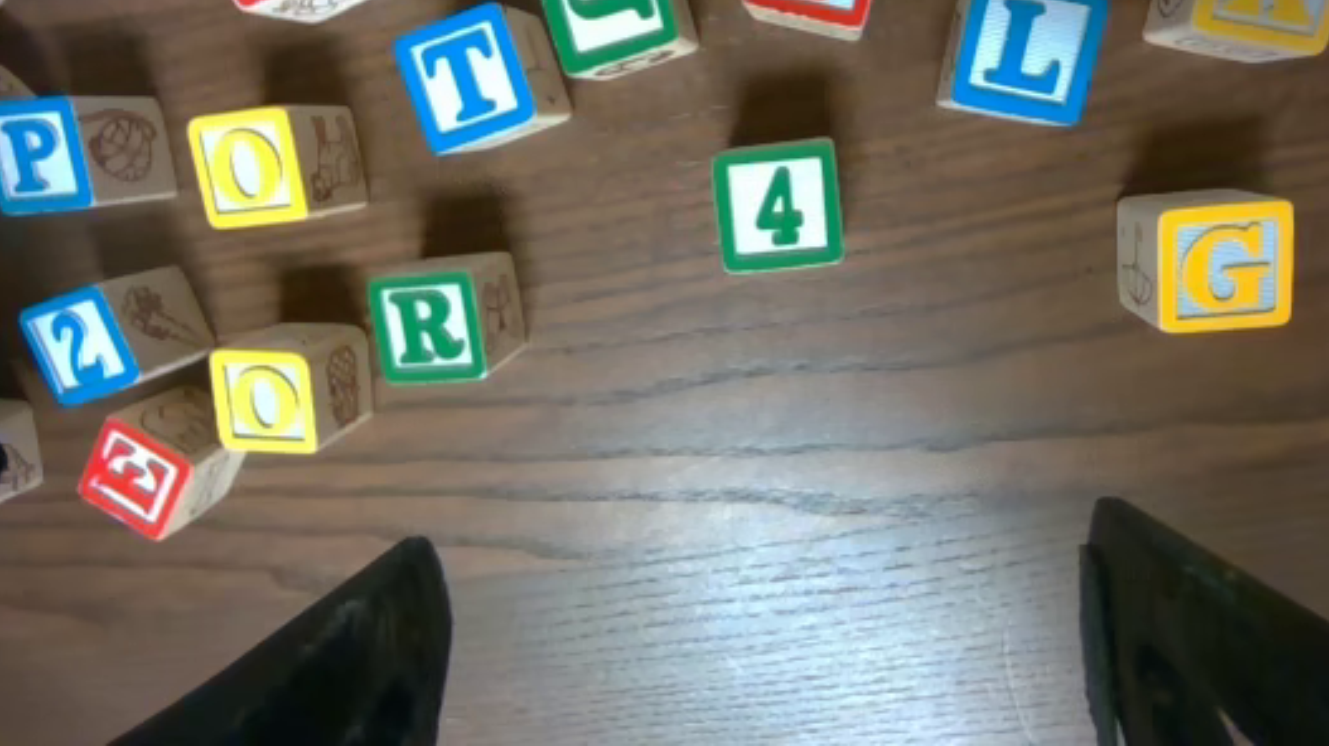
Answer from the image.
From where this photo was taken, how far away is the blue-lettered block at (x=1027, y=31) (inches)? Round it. It's roughly 7 inches from the lens.
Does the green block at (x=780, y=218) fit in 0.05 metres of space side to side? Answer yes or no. Yes
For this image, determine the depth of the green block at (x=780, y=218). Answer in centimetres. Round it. Somewhere near 20 centimetres.
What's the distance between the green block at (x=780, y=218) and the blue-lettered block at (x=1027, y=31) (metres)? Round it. Estimated: 0.07 metres.
